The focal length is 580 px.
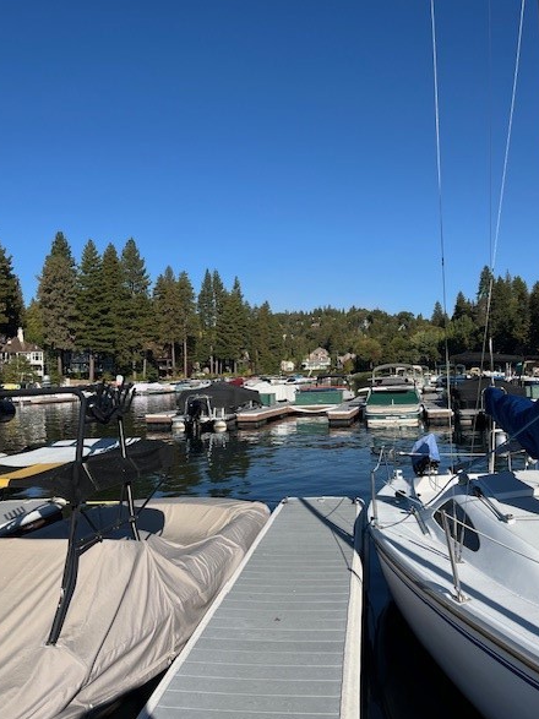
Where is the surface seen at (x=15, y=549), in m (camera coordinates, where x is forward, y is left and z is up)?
(5.66, 2.49, -1.87)

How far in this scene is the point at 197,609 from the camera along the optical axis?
6888 mm

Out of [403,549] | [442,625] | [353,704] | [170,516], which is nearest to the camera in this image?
[353,704]

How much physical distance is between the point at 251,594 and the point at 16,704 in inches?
126

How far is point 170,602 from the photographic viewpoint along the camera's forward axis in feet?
20.6

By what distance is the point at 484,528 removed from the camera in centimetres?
633

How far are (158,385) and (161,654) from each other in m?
68.8

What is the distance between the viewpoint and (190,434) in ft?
114

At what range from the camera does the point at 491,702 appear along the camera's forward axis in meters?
4.95

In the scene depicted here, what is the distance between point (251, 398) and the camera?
40.2m

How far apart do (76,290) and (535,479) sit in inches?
3083

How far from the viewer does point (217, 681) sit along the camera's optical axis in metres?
5.20

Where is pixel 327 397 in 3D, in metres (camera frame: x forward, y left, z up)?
(45.95, -4.65, -3.05)

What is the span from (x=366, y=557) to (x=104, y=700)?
196 inches

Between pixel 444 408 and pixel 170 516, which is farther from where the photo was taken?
pixel 444 408

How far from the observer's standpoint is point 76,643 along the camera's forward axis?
509 cm

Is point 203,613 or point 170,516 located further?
point 170,516

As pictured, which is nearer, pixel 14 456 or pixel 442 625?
pixel 442 625

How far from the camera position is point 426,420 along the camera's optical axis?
36987mm

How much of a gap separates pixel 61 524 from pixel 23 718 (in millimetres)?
5731

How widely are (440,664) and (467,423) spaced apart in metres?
29.5

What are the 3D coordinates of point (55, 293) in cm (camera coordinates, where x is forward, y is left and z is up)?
(7744, 2846, 877)

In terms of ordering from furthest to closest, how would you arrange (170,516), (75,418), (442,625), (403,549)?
(75,418), (170,516), (403,549), (442,625)
